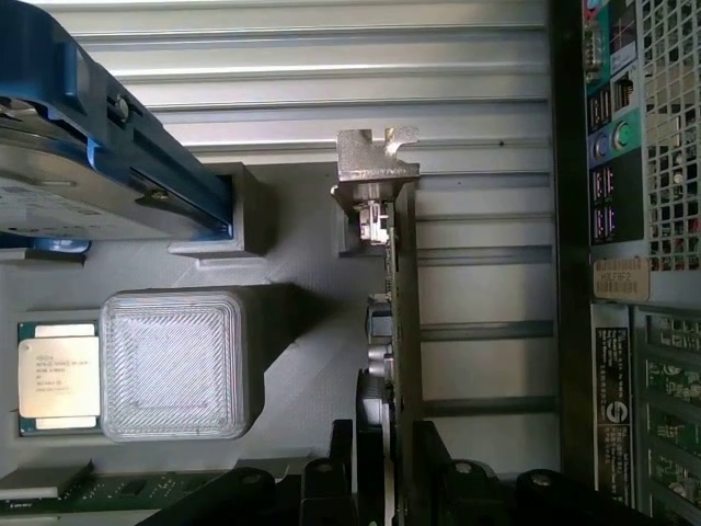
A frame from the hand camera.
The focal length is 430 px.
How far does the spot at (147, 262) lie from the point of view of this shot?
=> around 21.7 centimetres
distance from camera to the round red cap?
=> No round red cap in view, so I can't say.
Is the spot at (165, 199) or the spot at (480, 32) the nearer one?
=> the spot at (165, 199)
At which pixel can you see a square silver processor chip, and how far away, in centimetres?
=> (57, 374), 19.8 centimetres
